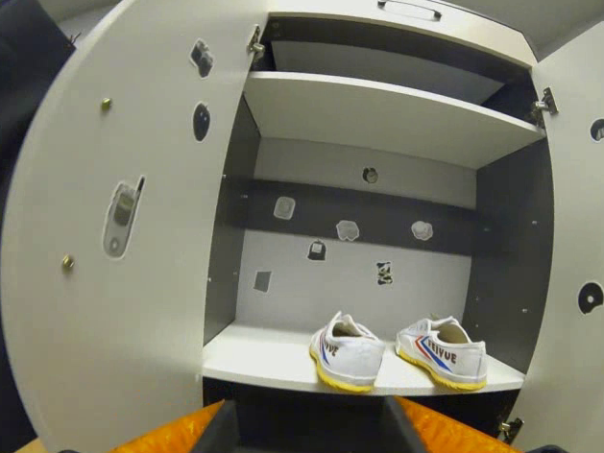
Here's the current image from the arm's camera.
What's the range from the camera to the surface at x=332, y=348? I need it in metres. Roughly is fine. 0.33 m from the camera.
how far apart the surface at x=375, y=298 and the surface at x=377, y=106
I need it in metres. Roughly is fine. They're about 0.42 m apart.
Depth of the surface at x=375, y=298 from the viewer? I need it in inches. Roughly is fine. 24 in or so.
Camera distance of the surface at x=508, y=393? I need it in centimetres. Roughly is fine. I'd estimate 36 cm.
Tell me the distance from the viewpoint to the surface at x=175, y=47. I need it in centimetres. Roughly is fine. Looks like 20 cm.
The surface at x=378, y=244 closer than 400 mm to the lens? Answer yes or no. no
